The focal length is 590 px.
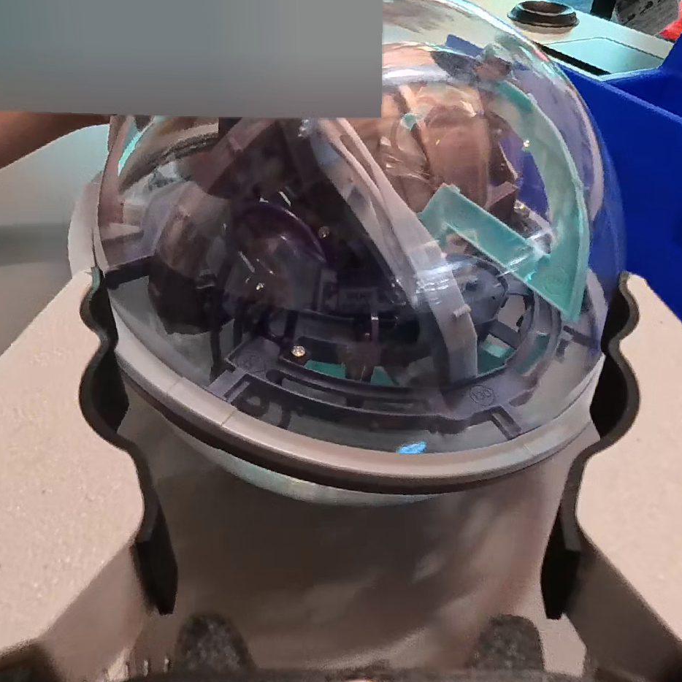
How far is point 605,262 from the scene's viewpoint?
0.134m

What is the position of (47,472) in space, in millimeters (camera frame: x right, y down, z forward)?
(-38, 16, 79)

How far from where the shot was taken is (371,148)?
12.0 centimetres

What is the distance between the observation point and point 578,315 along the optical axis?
127 mm

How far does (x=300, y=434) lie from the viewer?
119 millimetres

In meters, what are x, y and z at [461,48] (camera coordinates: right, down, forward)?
(0.029, -0.071, 0.136)

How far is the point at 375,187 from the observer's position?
4.52 inches

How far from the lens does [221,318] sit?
125 millimetres

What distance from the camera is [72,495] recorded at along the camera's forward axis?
0.076m

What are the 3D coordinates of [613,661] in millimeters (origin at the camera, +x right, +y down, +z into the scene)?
(32, 36, 69)

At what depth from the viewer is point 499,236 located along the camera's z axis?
0.120 m

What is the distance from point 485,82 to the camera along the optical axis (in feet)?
0.431
